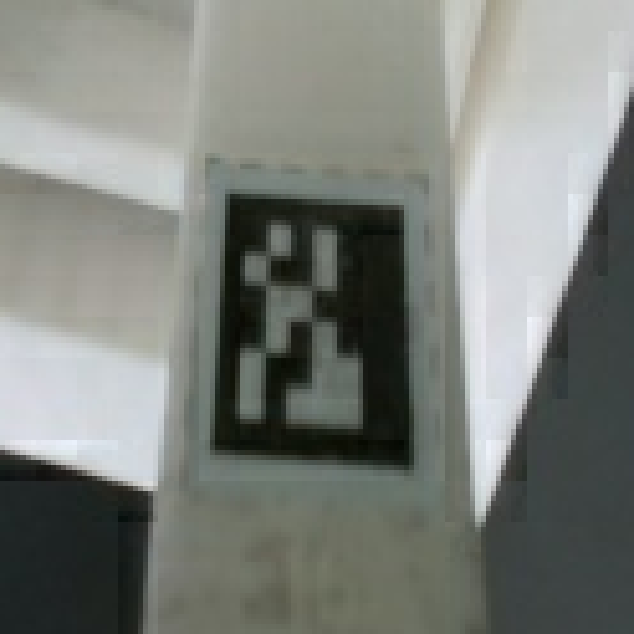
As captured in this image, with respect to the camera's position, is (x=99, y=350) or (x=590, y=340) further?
(x=590, y=340)

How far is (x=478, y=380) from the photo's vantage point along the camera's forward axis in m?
0.157

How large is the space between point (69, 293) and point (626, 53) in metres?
0.101

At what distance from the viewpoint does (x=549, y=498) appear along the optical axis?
0.208 m

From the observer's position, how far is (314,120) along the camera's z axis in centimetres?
8.8

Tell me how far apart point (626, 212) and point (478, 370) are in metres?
0.044

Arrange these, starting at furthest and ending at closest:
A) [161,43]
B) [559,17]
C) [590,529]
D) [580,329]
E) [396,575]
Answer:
1. [590,529]
2. [580,329]
3. [161,43]
4. [559,17]
5. [396,575]

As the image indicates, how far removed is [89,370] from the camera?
0.153 m

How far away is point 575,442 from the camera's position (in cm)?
20.1

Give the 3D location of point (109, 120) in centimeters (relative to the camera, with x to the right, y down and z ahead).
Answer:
(-3.5, -1.9, 13.7)

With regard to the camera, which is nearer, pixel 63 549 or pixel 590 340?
pixel 590 340

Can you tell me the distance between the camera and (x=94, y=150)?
0.135m

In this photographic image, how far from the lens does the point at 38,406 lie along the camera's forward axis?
0.512 feet

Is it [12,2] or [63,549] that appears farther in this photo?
[63,549]

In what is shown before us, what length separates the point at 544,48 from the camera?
13.2 centimetres

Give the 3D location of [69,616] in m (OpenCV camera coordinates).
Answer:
(-0.071, 0.048, 0.224)

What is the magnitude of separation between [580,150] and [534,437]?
0.070 meters

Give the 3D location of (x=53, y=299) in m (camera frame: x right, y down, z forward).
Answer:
(-0.051, -0.002, 0.153)

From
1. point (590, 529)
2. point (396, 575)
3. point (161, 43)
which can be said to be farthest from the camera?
point (590, 529)

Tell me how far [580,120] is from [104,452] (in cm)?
9.5

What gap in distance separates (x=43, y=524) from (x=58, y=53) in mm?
92

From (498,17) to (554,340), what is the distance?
2.79 inches

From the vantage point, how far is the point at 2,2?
147 millimetres
